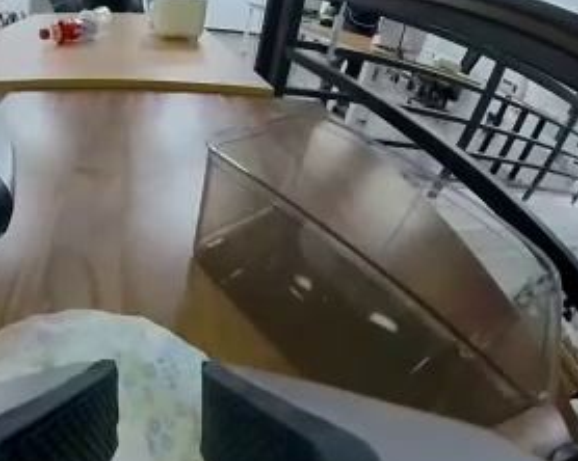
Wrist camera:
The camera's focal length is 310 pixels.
Along the camera's viewing axis, the point at [279, 432] is 2.9 inches out.
The additional distance from the camera to the point at [256, 17], beyond the point at [59, 129], is 158.5 inches.
In camera coordinates, the point at [55, 277] has a depth of 6.8 inches.
Relative to the camera, the point at [379, 38] sits at a depth of 70.2 inches.
Comparing the point at [134, 175] and the point at [11, 435], the more distant object is the point at [134, 175].
